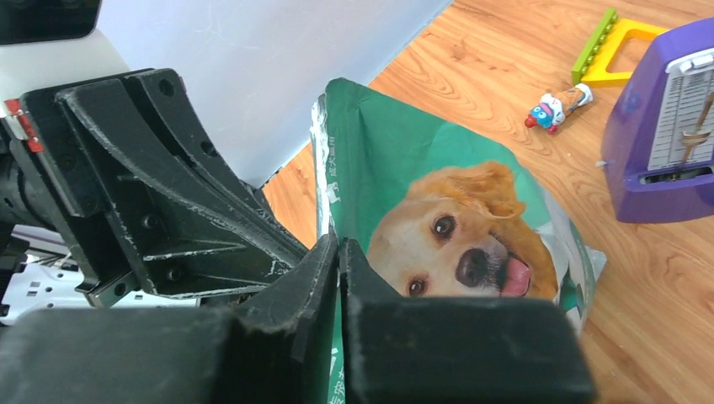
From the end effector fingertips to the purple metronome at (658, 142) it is 12 inches.
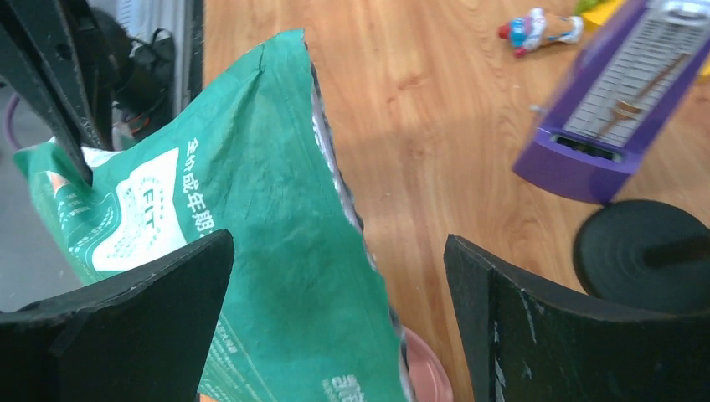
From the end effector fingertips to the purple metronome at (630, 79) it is 9 inches.
